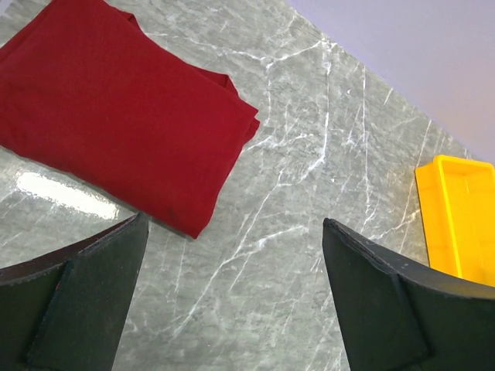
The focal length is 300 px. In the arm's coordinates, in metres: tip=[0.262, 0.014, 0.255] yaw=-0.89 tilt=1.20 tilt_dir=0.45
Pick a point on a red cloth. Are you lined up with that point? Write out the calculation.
Red cloth: at (100, 104)
Where the gripper would land if lowered vertically: (137, 247)
Offset right in the image ≈ -0.062 m
Offset up in the image ≈ 0.161 m
Image right, in the arm's axes = (cos(yaw), sin(yaw)) = (cos(-0.89), sin(-0.89)) = (0.629, -0.777)
Image up, in the arm's axes = (-sin(yaw), cos(yaw)) = (0.777, 0.629)
Move = offset right × image right + offset up × image up = -0.062 × (0.629, -0.777) + 0.161 × (0.777, 0.629) = (0.086, 0.149) m
Target = tip + move = (0.262, 0.014) + (0.086, 0.149) = (0.348, 0.163) m
Length of the move = √(0.086² + 0.149²) = 0.172 m
Lined up (within 0.02 m)? 0.172 ≥ 0.02, so no
